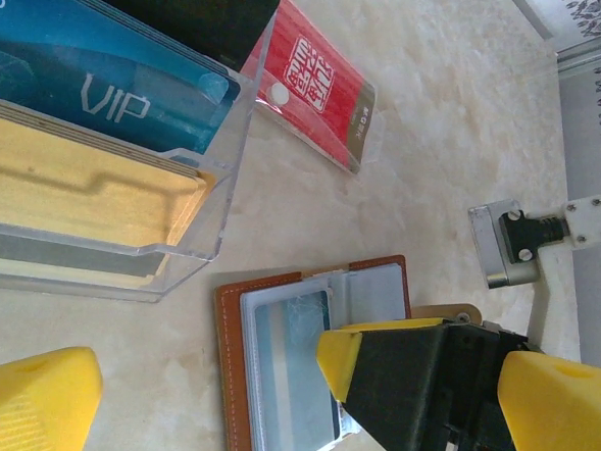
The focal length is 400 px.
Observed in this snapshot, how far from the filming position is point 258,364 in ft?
0.638

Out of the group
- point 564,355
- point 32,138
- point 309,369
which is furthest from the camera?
point 564,355

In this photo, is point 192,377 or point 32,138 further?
point 192,377

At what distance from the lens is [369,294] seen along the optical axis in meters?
0.259

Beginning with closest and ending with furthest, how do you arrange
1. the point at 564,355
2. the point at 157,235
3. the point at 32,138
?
the point at 32,138, the point at 157,235, the point at 564,355

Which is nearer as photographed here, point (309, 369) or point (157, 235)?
point (157, 235)

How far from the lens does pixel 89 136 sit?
0.386ft

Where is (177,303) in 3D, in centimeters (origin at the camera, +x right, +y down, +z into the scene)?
(-5.6, 3.5, 18.1)

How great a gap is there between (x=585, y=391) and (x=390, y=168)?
0.248m

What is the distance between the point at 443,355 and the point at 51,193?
0.161 metres

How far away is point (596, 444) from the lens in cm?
6.6

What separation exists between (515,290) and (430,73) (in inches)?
10.21

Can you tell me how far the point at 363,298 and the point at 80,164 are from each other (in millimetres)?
184

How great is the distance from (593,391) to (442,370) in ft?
0.352

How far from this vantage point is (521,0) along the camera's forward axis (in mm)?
582

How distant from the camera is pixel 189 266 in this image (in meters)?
0.175

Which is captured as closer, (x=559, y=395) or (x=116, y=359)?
(x=559, y=395)

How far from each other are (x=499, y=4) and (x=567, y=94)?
31.7cm

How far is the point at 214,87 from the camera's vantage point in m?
0.139

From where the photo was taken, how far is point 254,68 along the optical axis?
159 mm

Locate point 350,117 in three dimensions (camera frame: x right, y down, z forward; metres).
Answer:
(0.033, -0.072, 0.268)

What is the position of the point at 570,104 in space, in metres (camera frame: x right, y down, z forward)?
(0.487, -0.218, 0.719)

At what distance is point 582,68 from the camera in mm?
706
